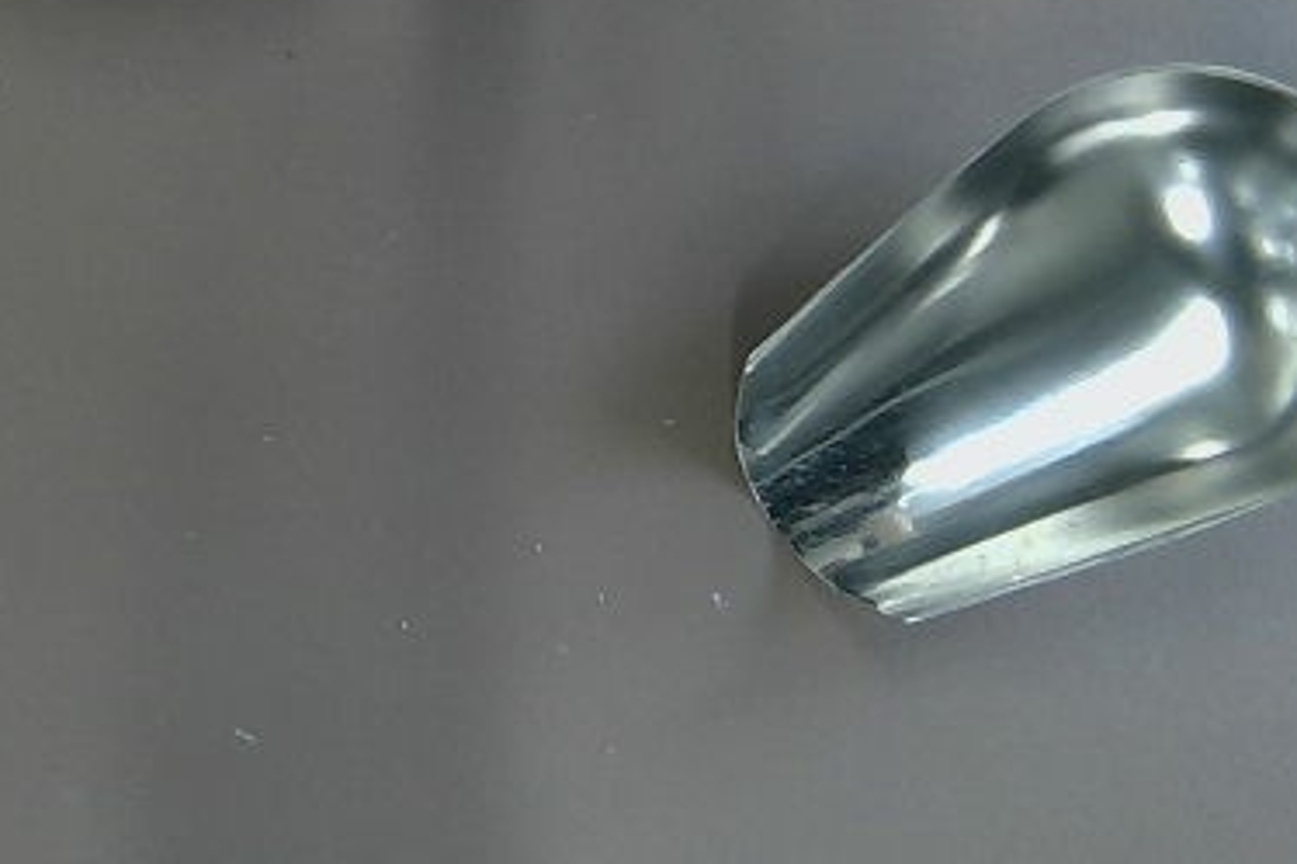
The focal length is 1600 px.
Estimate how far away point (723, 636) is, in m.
0.381
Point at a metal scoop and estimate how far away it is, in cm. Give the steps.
Position in the image: (1087, 345)
Opposite edges: (1099, 77), (1244, 511)
Size in the image = sqrt((1244 - 1099)**2 + (511 - 77)**2) = 458 px
Real size ~ 9.8 cm
Depth = focal length * real size / size in the image = 1600 * 9.8 / 458 = 34.2 cm
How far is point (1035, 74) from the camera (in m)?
0.390
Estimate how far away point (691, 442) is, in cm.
38.7
